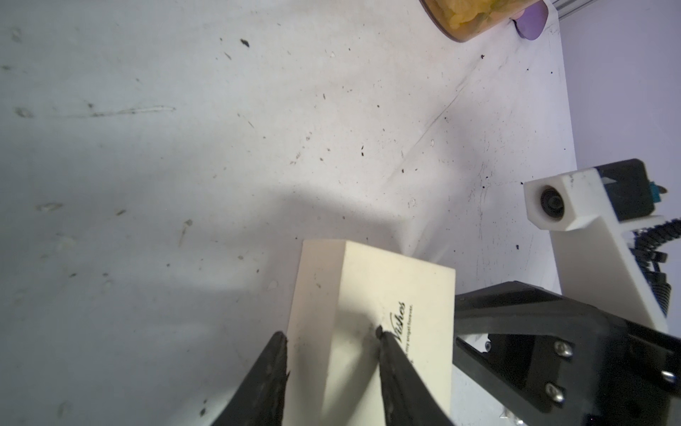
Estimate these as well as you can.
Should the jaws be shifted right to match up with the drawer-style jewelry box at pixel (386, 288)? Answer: yes
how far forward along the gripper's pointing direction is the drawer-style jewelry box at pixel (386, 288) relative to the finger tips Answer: 1.4 cm
